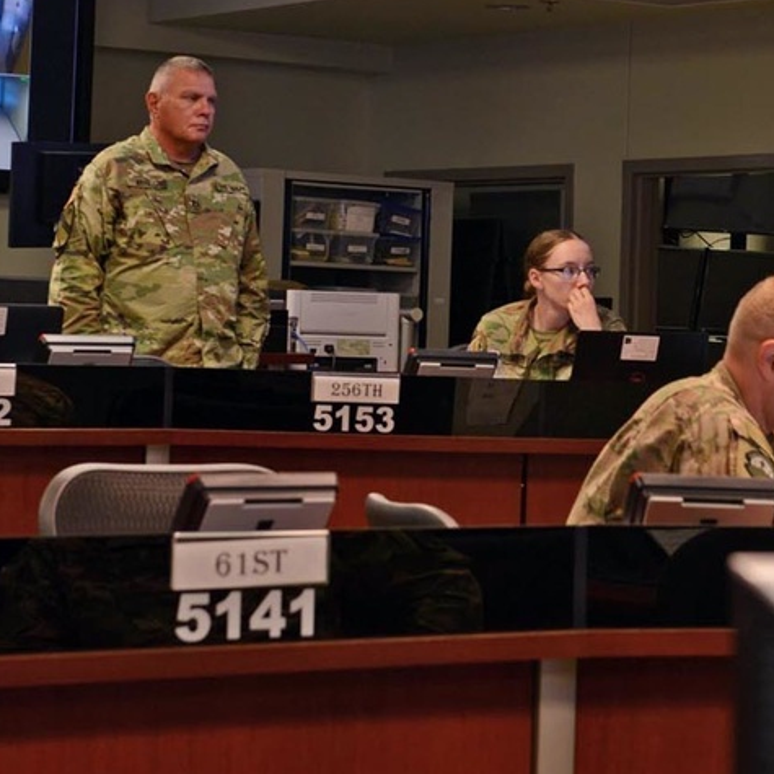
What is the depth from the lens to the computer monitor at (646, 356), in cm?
616.0
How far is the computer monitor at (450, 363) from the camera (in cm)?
606.2
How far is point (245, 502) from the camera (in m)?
2.338
